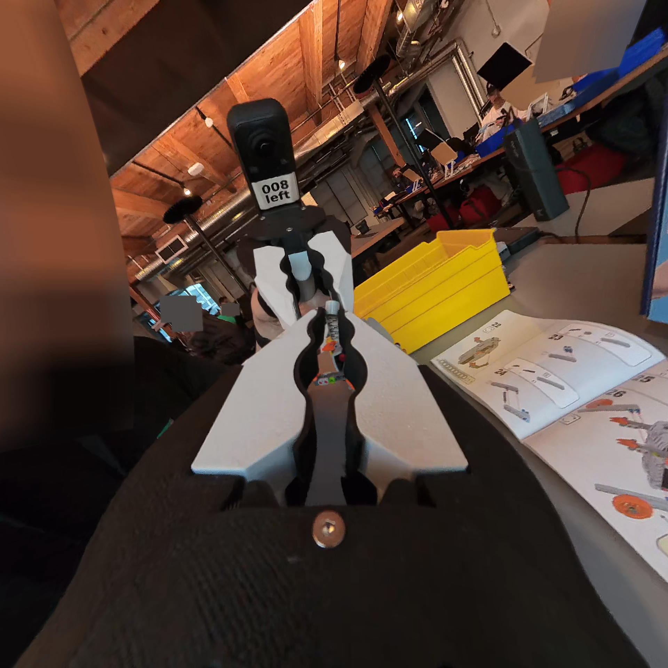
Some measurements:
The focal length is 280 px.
The camera's distance to the surface at (27, 518) comes out to 0.20 m.
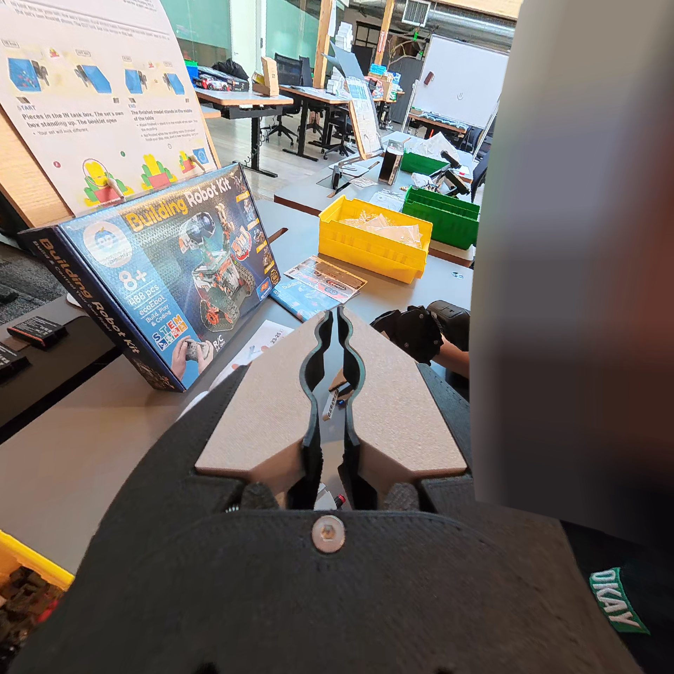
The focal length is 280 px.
The camera's distance to the surface at (496, 623) comes out to 0.04 m.
